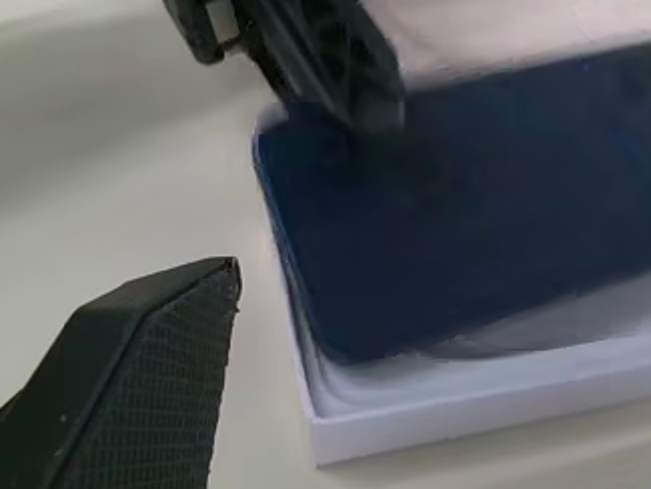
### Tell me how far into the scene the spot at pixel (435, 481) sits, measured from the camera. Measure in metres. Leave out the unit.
0.208

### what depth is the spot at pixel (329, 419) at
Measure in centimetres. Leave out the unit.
20.7

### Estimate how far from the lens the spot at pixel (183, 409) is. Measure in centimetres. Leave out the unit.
8.4

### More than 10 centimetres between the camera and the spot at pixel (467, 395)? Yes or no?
Yes

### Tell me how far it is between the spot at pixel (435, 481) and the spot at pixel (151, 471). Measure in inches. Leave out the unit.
5.7

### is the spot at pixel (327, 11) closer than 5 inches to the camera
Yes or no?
No

